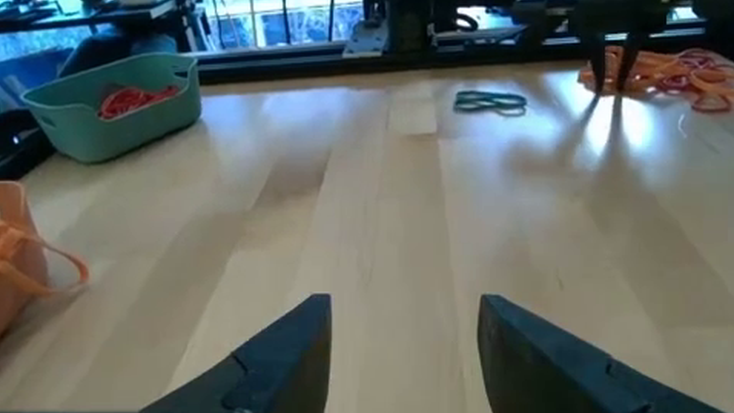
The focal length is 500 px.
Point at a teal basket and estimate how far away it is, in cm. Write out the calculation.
Pixel: (91, 138)
Edge pixels: (45, 131), (198, 84)
Size in pixels = √((198 - 45)² + (131 - 84)²) = 160 px
Actual size ≈ 14.3 cm
Depth = focal length · actual size / size in pixels = 500 · 14.3 / 160 = 44.7 cm
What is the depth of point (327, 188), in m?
0.37
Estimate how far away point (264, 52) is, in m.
0.64
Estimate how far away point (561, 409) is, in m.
0.07
